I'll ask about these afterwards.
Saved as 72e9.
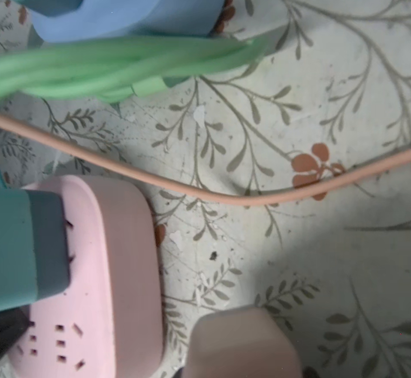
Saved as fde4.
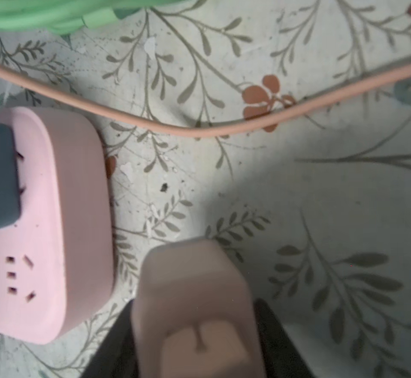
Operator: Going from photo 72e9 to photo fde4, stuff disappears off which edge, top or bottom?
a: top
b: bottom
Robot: a: top
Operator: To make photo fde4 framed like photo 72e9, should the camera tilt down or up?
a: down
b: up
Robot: b: up
